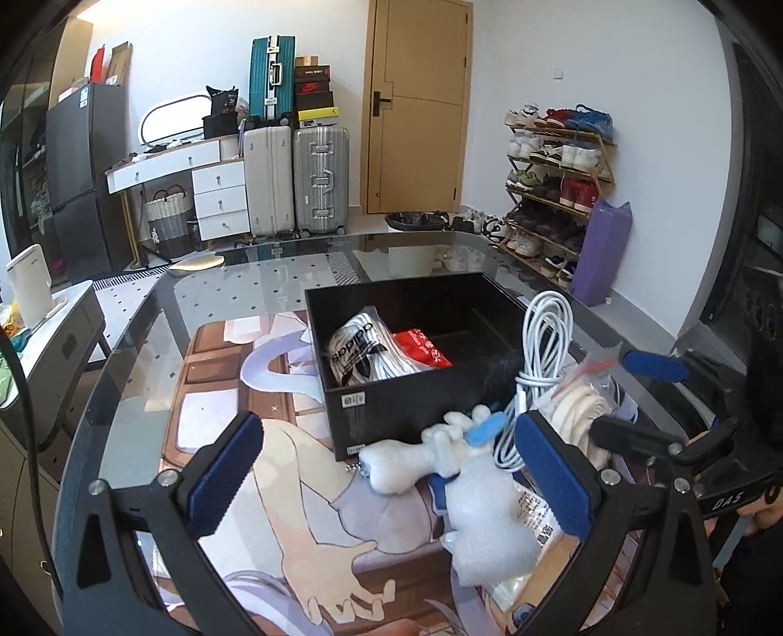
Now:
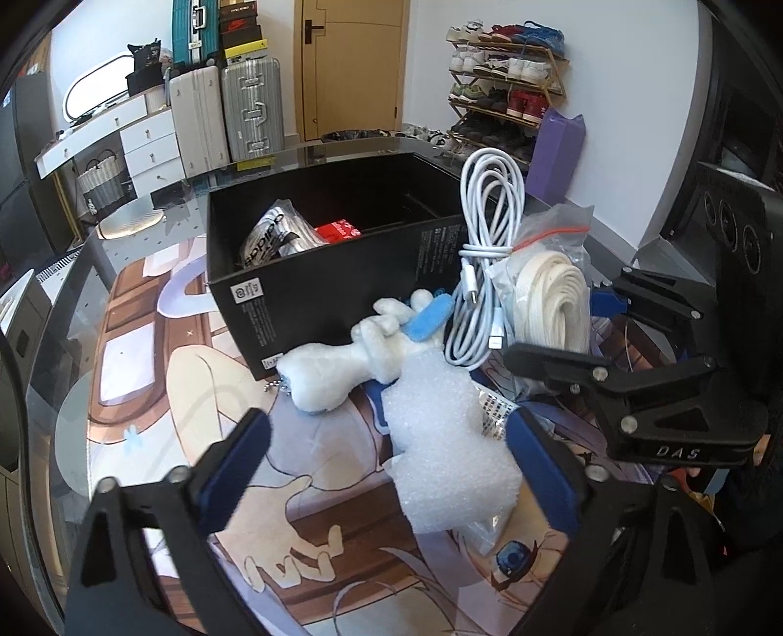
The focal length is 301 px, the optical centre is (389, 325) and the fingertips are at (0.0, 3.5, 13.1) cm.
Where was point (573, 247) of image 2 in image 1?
[603, 377]
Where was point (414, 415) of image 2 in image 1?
[470, 504]
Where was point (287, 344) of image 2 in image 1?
[370, 437]
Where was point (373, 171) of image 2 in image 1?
[446, 286]
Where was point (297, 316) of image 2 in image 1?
[382, 417]
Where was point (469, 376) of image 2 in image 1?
[511, 476]
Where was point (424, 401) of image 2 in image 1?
[477, 494]
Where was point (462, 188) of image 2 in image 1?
[524, 326]
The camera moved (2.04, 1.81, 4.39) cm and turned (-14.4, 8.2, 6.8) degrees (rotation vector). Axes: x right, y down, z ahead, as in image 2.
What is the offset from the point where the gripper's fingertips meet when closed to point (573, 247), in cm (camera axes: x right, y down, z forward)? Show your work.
Match in image 1: (603, 377)
Lens distortion: too large to triangulate
Depth by eye ≈ 14.1 cm
Right of the camera ≈ 10.2 cm
Down from the camera ≈ -4.3 cm
From the fingertips = (right, down, depth) - fingertips = (10.2, -4.3, 14.1) - (0.0, 3.5, 13.1) = (10.2, -7.8, 1.0) cm
Between the fingers? no
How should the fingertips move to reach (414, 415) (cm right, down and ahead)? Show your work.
Match in image 1: (470, 504)
Lens distortion: too large to triangulate
Depth by eye ≈ 11.1 cm
Right of the camera = (x - centre x) · depth / focal length = (414 - 389) · 11.1 / 301 = 0.9 cm
Down from the camera = (y - centre y) · depth / focal length = (415 - 325) · 11.1 / 301 = 3.3 cm
From the fingertips = (right, down, depth) - fingertips = (0.9, 3.3, 11.1) - (0.0, 3.5, 13.1) = (0.9, -0.2, -2.0) cm
Between the fingers? yes
